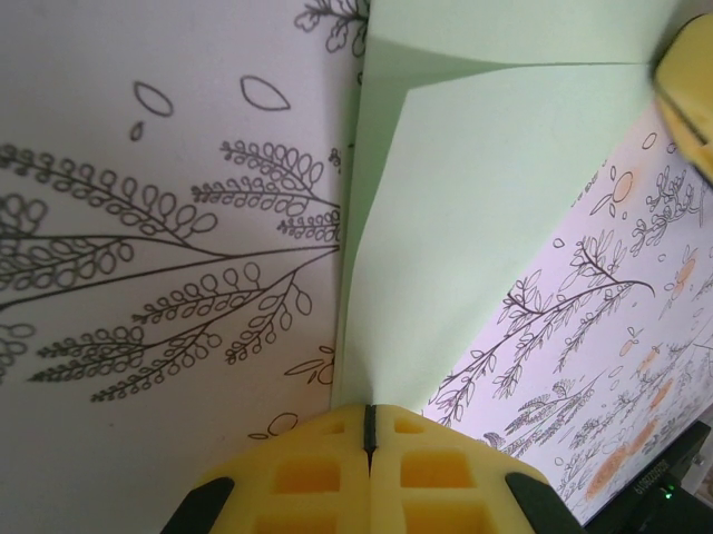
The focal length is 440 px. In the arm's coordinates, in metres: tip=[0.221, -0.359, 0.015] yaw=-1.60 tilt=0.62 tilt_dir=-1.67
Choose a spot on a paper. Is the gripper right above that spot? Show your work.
Paper: pixel (585, 373)
Spot straight below the gripper: (362, 419)
Error right in the image ≈ 0.101 m
Error up in the image ≈ -0.040 m (as if seen from straight overhead; perspective puts the point's pixel above the landing spot)
Image right, in the arm's axes = (cos(yaw), sin(yaw)) = (cos(-1.60), sin(-1.60)) = (-0.029, -1.000)
Image up, in the arm's axes = (-sin(yaw), cos(yaw)) = (1.000, -0.029)
Move = error right × image right + error up × image up = 0.101 × (-0.029, -1.000) + (-0.040) × (1.000, -0.029) = (-0.043, -0.100) m
Target = tip + move = (0.221, -0.359) + (-0.043, -0.100) = (0.178, -0.459) m
Distance to move = √((-0.043)² + (-0.100)²) = 0.109 m
Lined up (within 0.02 m)? 0.109 ≥ 0.02, so no
